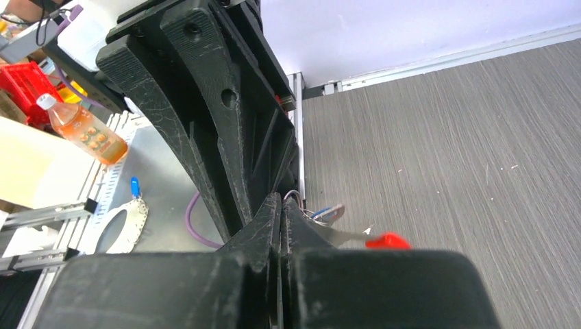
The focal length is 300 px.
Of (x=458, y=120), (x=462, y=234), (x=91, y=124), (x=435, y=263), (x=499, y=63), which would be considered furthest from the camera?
(x=91, y=124)

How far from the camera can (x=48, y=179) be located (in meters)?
1.40

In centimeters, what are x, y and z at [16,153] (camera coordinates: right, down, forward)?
(-128.6, -6.8, 139.1)

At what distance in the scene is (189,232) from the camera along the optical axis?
0.57m

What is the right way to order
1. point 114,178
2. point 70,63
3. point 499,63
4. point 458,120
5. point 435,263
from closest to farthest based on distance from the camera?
point 435,263 < point 70,63 < point 458,120 < point 499,63 < point 114,178

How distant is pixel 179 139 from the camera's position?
155mm

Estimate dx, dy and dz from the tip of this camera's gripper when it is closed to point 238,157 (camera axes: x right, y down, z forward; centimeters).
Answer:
(-2.1, -2.4, 0.1)

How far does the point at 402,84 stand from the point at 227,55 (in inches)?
21.76

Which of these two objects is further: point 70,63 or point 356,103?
point 356,103

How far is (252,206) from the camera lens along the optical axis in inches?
6.22

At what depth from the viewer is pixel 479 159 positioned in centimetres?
47.4

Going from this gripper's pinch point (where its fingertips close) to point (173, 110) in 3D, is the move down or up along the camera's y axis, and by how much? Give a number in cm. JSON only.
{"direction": "up", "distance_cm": 4.7}

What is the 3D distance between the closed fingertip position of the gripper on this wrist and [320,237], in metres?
0.06

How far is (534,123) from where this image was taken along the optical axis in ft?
1.56

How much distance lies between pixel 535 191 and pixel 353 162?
0.27 m

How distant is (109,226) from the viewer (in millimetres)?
638

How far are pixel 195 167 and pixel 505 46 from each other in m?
0.71

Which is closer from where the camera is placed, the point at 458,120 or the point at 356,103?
the point at 458,120

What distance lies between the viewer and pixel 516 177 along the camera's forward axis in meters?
0.44

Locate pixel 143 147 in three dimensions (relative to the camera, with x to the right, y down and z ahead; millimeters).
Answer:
(-365, -54, 751)

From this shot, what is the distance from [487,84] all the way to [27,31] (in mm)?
828

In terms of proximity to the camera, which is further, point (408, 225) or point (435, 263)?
point (408, 225)

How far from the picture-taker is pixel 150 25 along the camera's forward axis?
132mm

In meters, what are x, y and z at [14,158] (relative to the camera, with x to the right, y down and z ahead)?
(-1.287, -0.045, 1.385)

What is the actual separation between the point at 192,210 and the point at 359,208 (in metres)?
0.33

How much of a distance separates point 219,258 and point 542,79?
0.68m

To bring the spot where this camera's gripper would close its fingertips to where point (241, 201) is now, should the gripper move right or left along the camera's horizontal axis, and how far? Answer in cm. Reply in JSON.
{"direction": "left", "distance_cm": 2.1}
